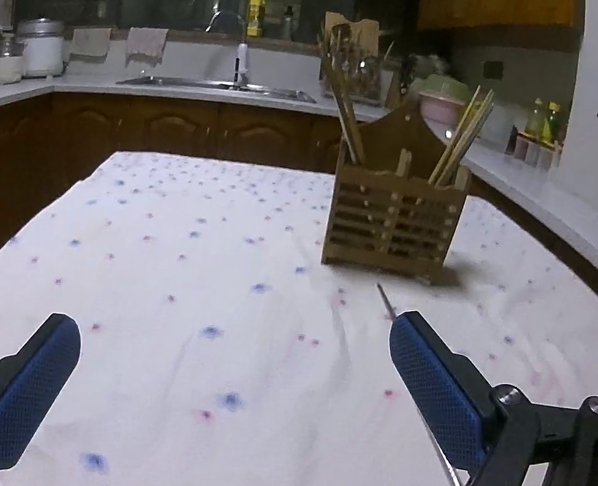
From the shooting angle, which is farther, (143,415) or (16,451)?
(143,415)

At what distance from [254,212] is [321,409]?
32.3 centimetres

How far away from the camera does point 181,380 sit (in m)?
0.237

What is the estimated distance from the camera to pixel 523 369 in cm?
30.2

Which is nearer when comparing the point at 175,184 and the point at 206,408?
the point at 206,408

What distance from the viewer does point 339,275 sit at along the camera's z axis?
0.403 meters

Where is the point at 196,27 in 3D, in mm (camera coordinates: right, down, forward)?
(-512, -1143, 1729)

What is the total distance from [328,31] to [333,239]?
1.507m

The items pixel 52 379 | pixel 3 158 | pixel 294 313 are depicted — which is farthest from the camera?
pixel 3 158

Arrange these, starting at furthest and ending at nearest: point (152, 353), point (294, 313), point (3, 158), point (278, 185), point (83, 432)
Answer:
point (3, 158), point (278, 185), point (294, 313), point (152, 353), point (83, 432)

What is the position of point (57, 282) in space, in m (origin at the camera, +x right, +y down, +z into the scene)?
(-0.212, 0.040, 0.288)

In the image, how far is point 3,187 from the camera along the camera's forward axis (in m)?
0.994

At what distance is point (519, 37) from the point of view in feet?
3.756

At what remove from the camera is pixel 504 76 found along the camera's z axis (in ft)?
4.818

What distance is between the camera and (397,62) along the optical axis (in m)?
1.626

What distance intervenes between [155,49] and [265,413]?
1877 mm

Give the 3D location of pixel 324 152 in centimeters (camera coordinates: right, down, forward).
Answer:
(10.1, -34.3, 142.4)

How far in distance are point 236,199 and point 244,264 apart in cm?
17.5

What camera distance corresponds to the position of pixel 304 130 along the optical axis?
1.379m

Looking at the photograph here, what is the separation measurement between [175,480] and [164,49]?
1921mm

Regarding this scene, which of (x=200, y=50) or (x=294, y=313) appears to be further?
(x=200, y=50)

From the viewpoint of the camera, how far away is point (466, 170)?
14.66 inches

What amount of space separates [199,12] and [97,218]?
1791 mm
